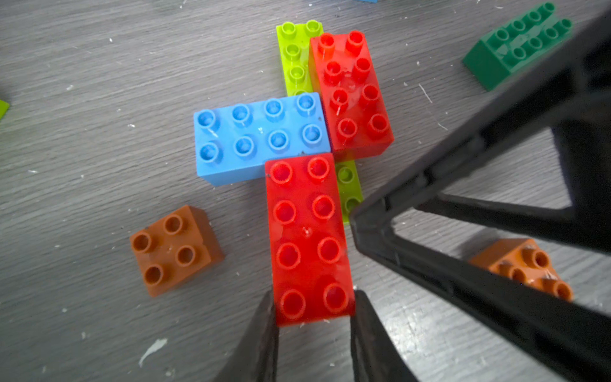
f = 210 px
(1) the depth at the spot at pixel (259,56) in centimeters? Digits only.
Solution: 16
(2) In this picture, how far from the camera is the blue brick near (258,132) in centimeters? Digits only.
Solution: 10
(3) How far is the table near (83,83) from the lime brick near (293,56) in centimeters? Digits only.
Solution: 15
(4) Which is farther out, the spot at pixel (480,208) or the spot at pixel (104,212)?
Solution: spot at pixel (104,212)
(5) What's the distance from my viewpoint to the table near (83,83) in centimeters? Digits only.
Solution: 14
